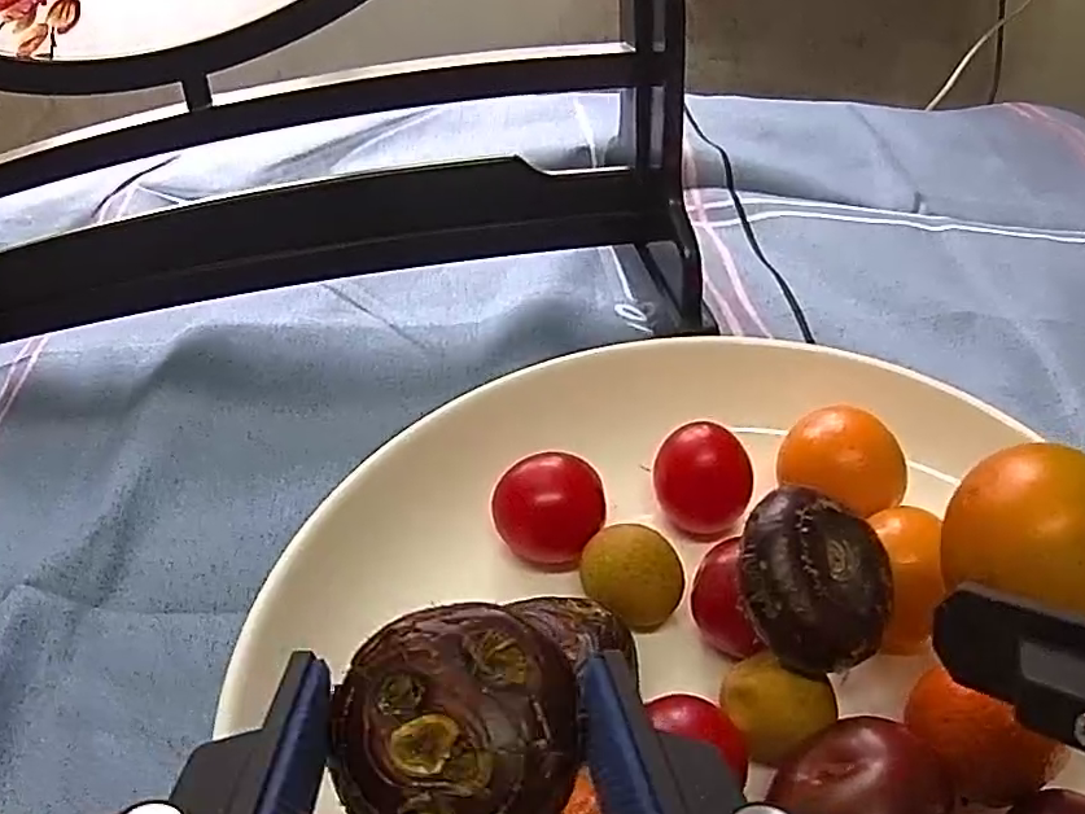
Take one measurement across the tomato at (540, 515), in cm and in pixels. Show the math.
Physical span: about 3.0 cm
Opposite edges: (514, 551), (582, 459)
Span in the image = sqrt((582 - 514)^2 + (551 - 459)^2) = 114 px
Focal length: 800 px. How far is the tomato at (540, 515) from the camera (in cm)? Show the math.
Distance = focal length * physical span / span in the image = 800 * 3.0 / 114 = 21.1 cm
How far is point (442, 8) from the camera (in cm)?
84.0
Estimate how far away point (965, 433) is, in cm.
21.1
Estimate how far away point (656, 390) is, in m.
0.242
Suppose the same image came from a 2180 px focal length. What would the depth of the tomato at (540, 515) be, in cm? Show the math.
Distance = focal length * physical span / span in the image = 2180 * 3.0 / 114 = 57.4 cm
